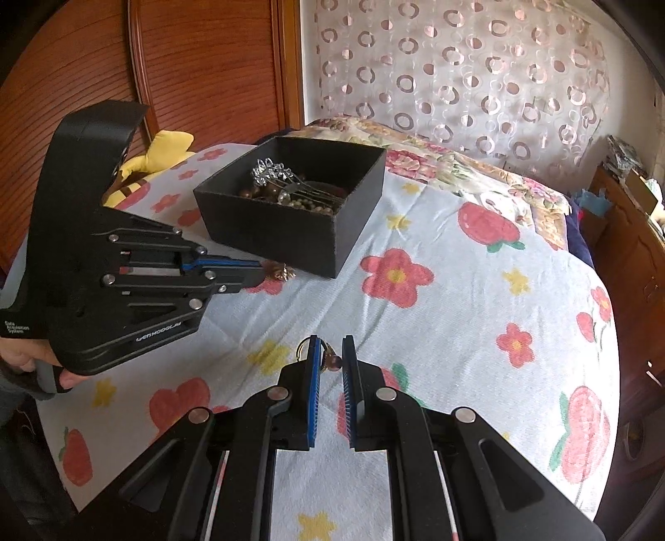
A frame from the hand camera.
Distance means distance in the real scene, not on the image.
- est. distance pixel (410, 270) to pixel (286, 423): 15 cm
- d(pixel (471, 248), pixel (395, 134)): 118 cm
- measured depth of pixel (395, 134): 112 cm
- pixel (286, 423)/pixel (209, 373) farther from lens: pixel (209, 373)
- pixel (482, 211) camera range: 24 cm
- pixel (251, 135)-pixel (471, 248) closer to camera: pixel (471, 248)
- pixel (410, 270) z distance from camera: 19 cm
